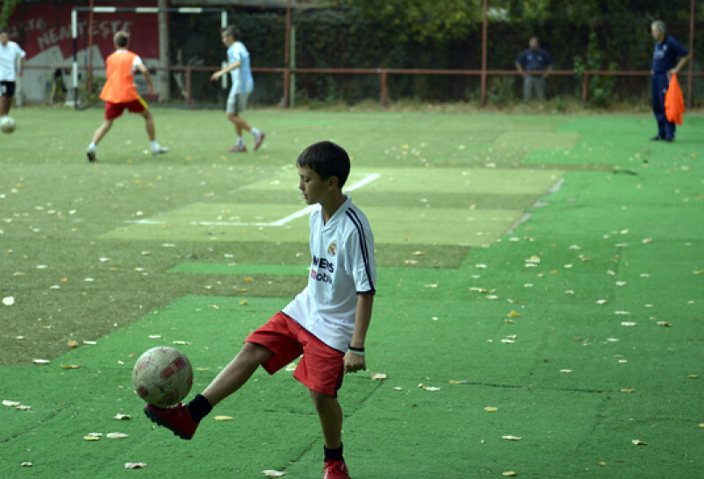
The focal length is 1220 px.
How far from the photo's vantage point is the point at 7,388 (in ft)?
21.1

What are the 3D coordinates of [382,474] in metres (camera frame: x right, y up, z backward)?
(0.13, -0.99, -5.18)

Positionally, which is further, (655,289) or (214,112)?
(214,112)

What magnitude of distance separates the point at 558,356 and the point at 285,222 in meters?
5.72

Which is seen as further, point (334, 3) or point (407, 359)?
point (334, 3)

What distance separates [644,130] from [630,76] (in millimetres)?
6577

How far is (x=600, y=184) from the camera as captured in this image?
51.6ft

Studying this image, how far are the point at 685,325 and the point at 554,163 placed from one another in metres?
10.6

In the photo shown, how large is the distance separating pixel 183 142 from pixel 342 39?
37.9 ft

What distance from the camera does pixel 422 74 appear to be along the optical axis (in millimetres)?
31874

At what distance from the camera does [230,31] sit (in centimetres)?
1896

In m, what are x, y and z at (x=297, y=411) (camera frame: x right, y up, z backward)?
(-0.27, -0.85, -6.09)

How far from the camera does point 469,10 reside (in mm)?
31898

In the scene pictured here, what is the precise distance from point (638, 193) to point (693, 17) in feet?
53.5

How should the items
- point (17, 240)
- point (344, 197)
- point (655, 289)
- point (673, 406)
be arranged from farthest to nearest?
point (17, 240)
point (655, 289)
point (673, 406)
point (344, 197)

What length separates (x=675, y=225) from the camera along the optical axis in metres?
12.3

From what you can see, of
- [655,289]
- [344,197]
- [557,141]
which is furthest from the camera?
[557,141]

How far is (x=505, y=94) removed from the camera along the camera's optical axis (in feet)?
101

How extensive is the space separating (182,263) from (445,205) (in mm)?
4475

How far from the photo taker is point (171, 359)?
4.93m

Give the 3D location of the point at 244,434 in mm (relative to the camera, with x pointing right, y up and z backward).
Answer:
(-501, -909, -5682)

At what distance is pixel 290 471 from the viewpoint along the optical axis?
518 cm

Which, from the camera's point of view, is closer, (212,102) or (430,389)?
(430,389)
